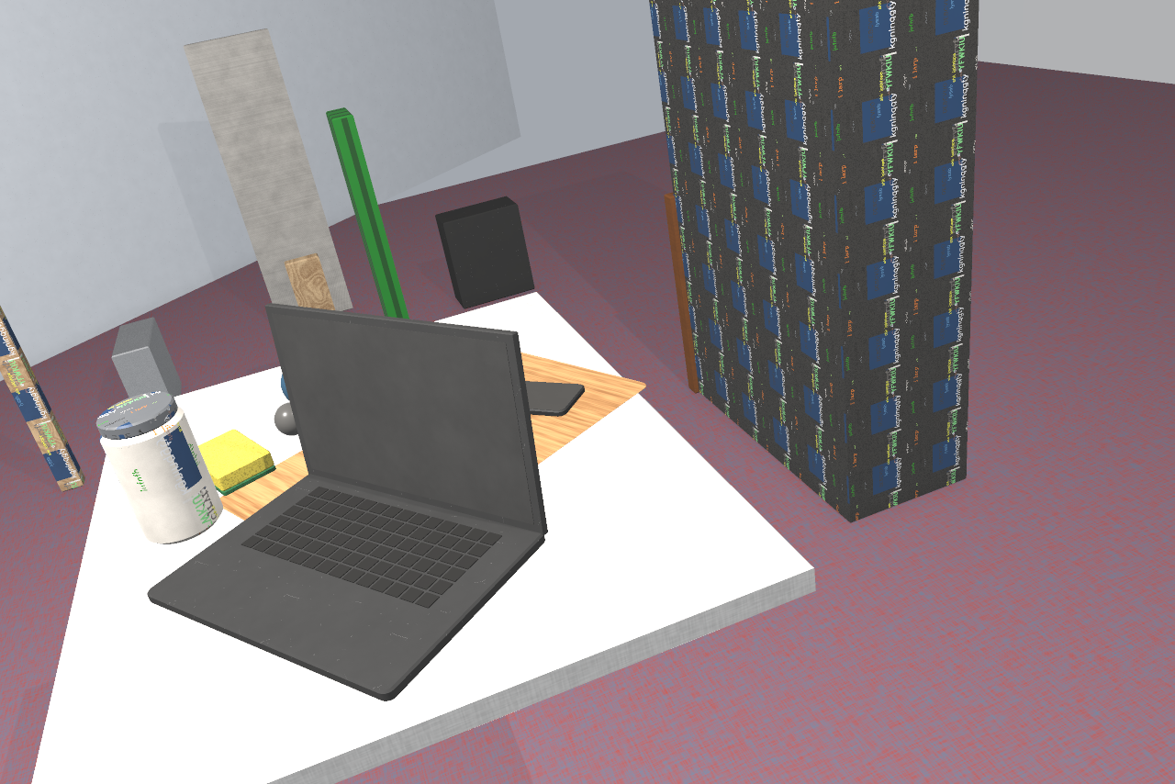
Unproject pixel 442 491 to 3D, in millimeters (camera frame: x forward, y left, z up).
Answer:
(959, 149, -102)

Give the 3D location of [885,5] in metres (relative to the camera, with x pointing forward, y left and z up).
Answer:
(1.657, -0.529, 0.685)

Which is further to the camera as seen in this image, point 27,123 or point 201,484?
point 27,123

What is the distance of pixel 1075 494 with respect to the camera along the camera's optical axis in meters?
2.092

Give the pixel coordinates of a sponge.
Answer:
(235, 461)

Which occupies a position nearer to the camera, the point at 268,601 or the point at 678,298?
the point at 268,601

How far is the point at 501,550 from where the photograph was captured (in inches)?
34.98

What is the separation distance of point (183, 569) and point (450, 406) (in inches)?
12.93

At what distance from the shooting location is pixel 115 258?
4.207 meters

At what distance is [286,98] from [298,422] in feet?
9.376

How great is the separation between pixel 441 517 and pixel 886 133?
4.064ft

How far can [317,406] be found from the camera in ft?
3.349

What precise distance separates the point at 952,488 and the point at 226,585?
5.749 ft

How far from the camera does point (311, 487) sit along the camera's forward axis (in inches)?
41.48

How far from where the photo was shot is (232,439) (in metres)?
1.160

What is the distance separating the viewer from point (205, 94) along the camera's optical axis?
3.440m

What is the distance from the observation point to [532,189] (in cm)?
515.7

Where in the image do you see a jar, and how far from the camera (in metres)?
(160, 467), 0.973 metres

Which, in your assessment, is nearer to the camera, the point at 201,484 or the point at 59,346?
the point at 201,484
